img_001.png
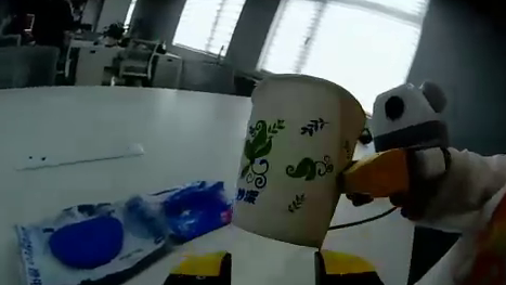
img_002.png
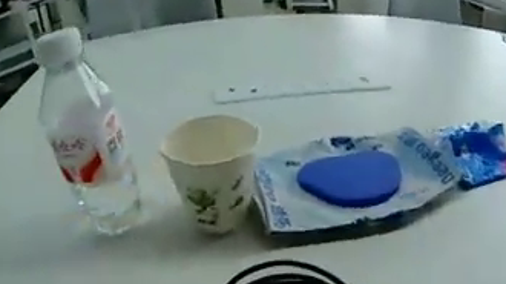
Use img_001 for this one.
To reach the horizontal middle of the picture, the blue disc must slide right.
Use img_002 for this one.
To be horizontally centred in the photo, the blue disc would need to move left.
